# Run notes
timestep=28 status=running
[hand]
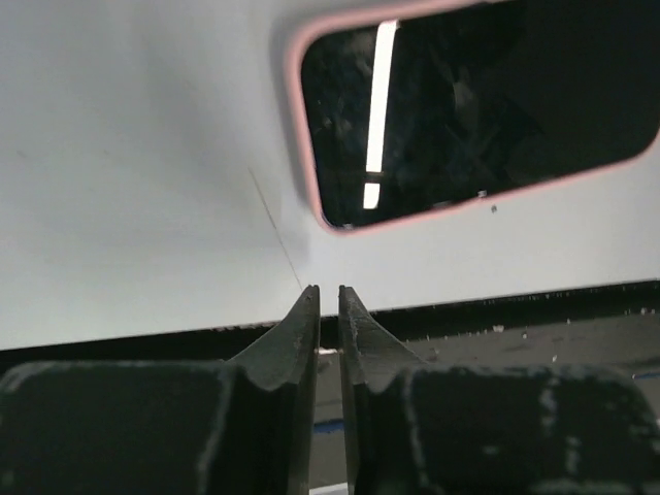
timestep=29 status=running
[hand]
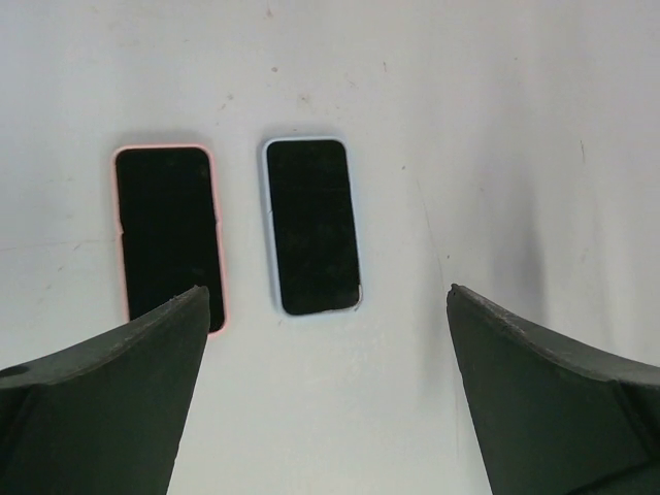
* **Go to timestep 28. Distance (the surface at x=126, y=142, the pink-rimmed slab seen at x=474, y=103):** 12.2 centimeters
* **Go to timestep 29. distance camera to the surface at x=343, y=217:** 34.8 centimeters
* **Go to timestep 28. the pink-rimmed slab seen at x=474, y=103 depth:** 14.7 centimeters
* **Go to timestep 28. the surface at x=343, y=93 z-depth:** 13.4 centimeters
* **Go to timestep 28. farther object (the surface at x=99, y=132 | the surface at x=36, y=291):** the surface at x=36, y=291
